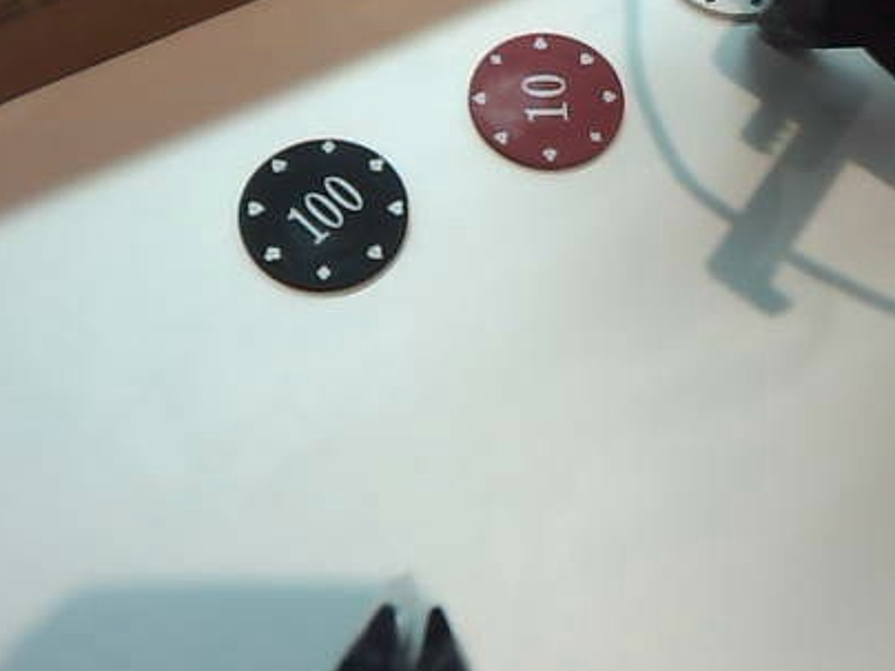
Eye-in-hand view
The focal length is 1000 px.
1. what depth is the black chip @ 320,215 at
230 mm
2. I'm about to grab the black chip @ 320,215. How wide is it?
38 mm
